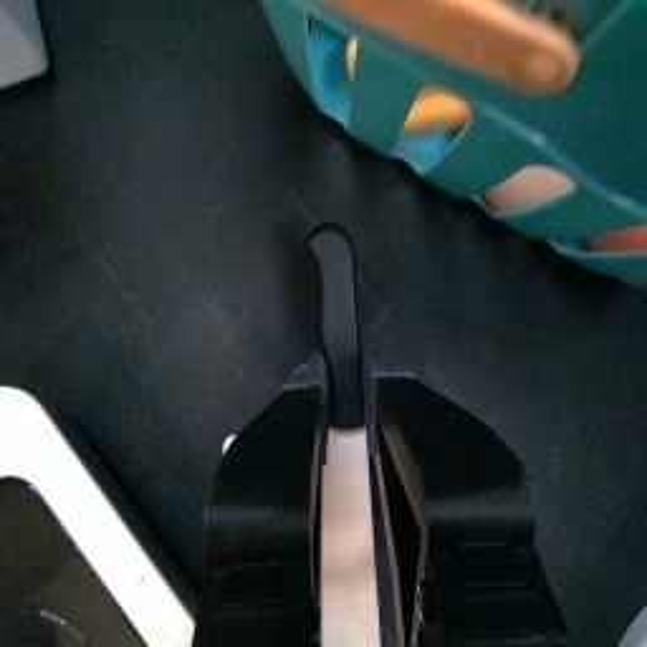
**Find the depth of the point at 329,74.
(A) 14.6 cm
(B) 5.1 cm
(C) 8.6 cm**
(A)

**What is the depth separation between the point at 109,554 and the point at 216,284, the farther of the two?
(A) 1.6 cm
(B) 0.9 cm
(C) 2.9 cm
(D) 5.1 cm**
(C)

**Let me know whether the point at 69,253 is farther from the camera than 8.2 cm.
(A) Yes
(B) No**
(A)

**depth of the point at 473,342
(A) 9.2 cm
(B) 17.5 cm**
(B)

